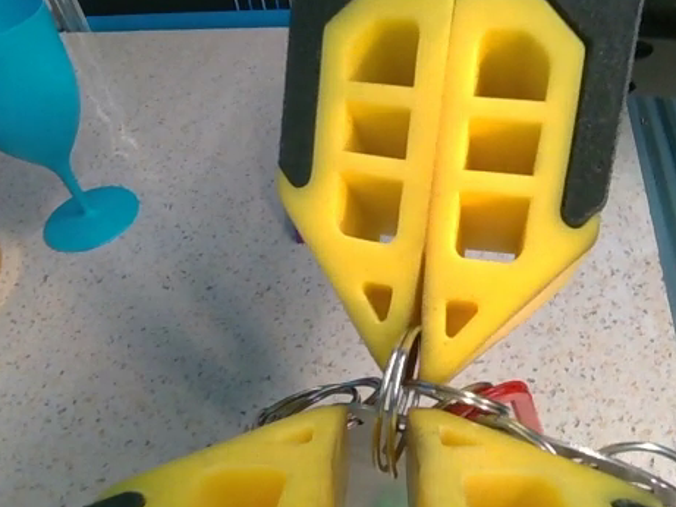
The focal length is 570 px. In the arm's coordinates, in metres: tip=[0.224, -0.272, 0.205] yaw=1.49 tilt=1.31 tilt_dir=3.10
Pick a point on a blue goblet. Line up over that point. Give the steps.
Blue goblet: at (2, 84)
Where the gripper would land: (375, 438)
Offset right in the picture: about -0.226 m
Offset up in the picture: about 0.250 m
Picture right, in the arm's axes = (cos(yaw), sin(yaw)) = (cos(1.49), sin(1.49)) = (0.081, 0.997)
Picture up, in the arm's axes = (-sin(yaw), cos(yaw)) = (-0.997, 0.081)
Move = offset right * picture right + offset up * picture up = -0.226 * (0.081, 0.997) + 0.250 * (-0.997, 0.081) = (-0.268, -0.205) m
Goal = tip + move = (0.224, -0.272) + (-0.268, -0.205) = (-0.044, -0.477) m
Distance to move = sqrt((-0.268)^2 + (-0.205)^2) = 0.337 m
Lined up before moving (within 0.02 m)? 0.337 >= 0.02, so no
